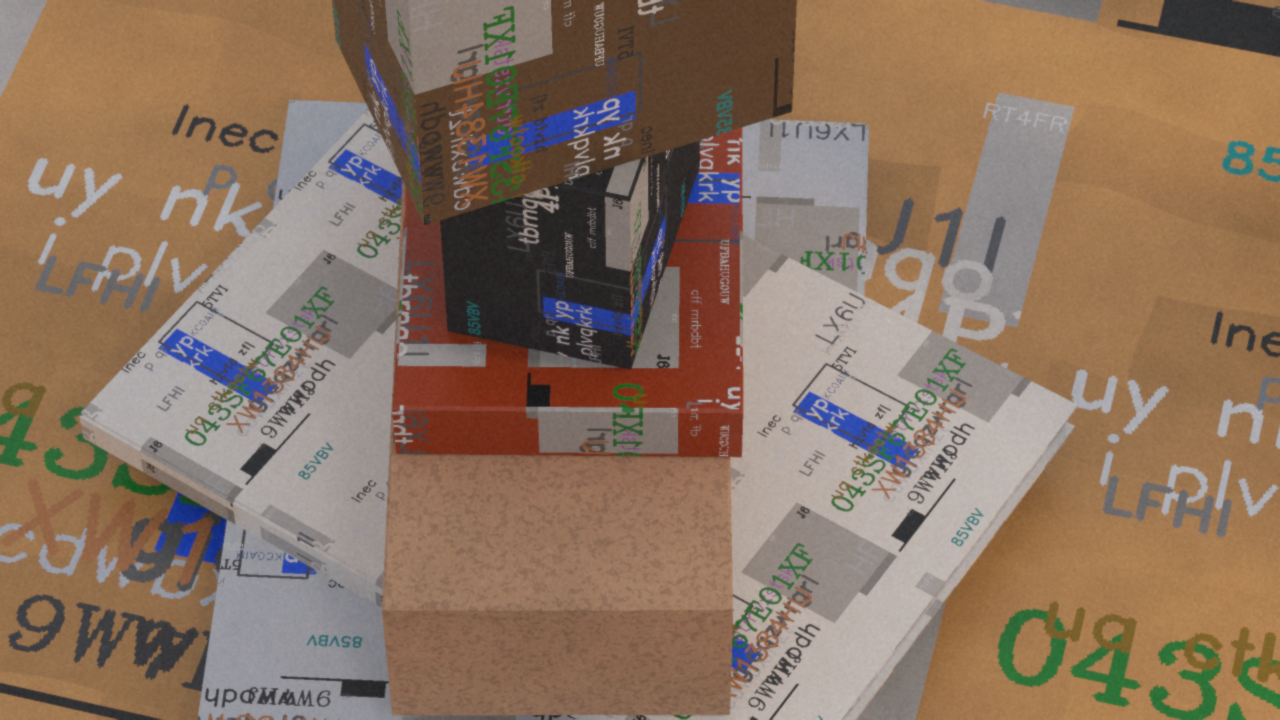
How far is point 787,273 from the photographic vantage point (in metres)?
1.091

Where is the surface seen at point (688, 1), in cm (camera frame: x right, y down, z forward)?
(1.1, -8.2, 89.9)

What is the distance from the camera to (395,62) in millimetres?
897

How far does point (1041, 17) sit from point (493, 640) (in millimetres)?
315

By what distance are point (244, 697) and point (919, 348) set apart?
20.9 centimetres

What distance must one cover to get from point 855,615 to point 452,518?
4.50 inches

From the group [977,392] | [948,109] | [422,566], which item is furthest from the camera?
[948,109]

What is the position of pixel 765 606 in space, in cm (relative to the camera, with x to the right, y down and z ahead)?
(3.3, 6.4, 102.3)

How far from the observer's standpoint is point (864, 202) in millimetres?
1122

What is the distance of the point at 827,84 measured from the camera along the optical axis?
1.168m

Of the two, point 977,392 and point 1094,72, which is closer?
point 977,392

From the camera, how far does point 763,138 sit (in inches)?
44.71

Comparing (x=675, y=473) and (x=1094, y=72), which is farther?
(x=1094, y=72)

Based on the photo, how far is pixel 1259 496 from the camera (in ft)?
3.528

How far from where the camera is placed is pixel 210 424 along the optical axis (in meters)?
1.060

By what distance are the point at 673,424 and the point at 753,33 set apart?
0.372ft

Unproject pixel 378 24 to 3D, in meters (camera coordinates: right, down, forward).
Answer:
(-0.060, -0.077, 0.902)

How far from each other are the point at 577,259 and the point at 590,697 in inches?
4.65

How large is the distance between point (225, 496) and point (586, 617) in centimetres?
12.9

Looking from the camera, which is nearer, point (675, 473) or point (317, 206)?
point (675, 473)

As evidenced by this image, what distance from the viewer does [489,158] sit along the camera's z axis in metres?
0.914

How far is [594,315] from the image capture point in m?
0.968

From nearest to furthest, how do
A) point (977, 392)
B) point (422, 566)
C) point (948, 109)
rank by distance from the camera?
point (422, 566)
point (977, 392)
point (948, 109)
